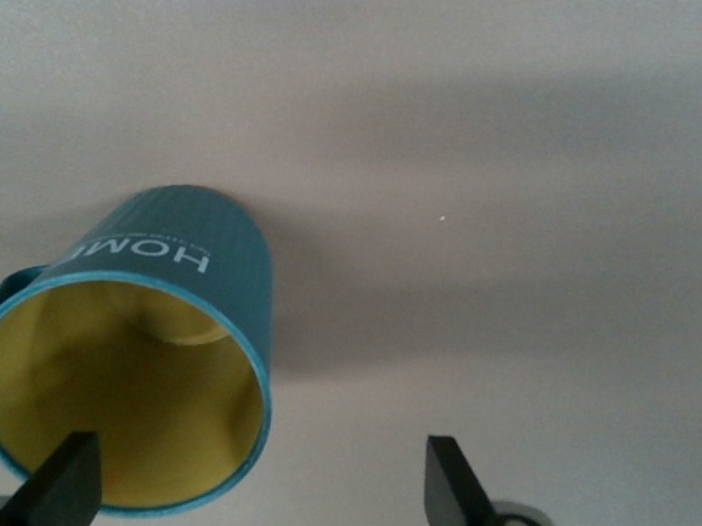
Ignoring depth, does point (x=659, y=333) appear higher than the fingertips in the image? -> Yep
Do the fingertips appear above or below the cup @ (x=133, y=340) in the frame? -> Below
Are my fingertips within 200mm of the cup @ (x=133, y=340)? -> Yep
